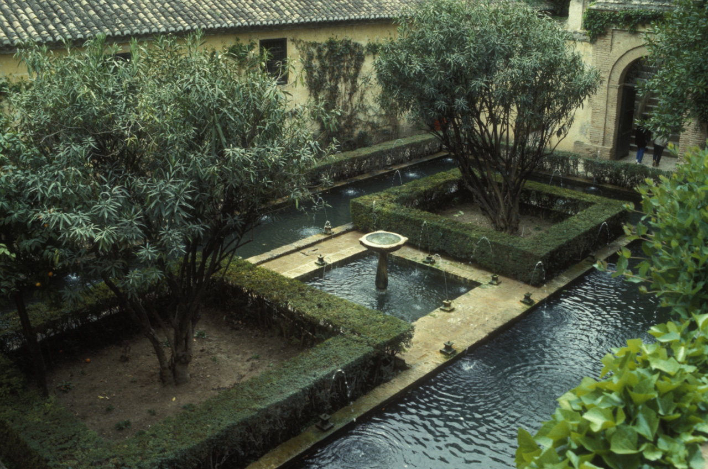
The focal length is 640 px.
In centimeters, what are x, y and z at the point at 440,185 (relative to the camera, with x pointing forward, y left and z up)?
(1432, -193, 110)

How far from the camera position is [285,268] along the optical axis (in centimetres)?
1129

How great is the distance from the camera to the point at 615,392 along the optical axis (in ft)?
9.46

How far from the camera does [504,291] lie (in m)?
10.5

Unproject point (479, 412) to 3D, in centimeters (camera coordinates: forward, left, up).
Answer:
(741, -145, -206)

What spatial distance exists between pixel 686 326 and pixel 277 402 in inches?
163

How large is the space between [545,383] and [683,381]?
5160 mm

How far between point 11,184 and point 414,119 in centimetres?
789

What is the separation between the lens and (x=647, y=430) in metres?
2.68

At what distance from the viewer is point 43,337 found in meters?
8.08

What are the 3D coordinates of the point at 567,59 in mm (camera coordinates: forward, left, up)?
(11344, -3770, 3100)

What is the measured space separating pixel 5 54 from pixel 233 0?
5985 millimetres

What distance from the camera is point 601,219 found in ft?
39.9

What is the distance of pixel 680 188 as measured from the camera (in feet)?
17.2

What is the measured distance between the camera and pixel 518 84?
1118cm

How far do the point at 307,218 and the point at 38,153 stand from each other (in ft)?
26.9

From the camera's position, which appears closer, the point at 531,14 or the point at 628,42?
the point at 531,14

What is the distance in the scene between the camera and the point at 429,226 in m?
11.9

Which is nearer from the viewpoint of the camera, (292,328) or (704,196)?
(704,196)

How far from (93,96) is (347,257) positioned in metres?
6.37

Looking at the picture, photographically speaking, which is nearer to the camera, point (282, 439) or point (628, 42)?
point (282, 439)

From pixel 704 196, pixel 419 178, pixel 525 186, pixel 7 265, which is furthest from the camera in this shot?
pixel 419 178

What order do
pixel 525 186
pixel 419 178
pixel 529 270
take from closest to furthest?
pixel 529 270 < pixel 525 186 < pixel 419 178
